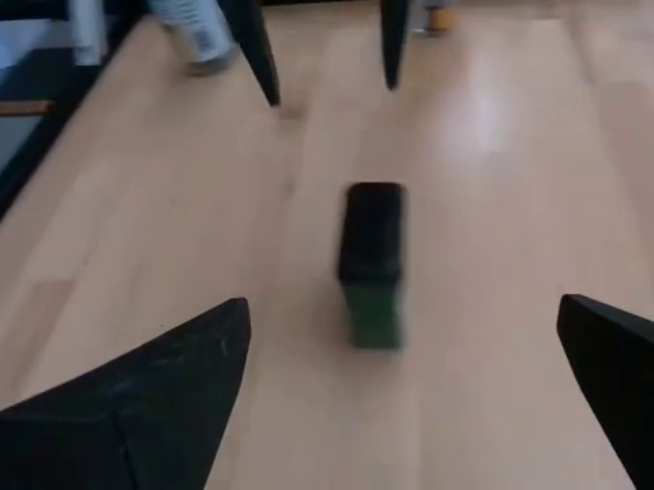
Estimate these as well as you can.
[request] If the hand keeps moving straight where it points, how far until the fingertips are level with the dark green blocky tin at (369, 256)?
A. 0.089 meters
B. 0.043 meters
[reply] A. 0.089 meters
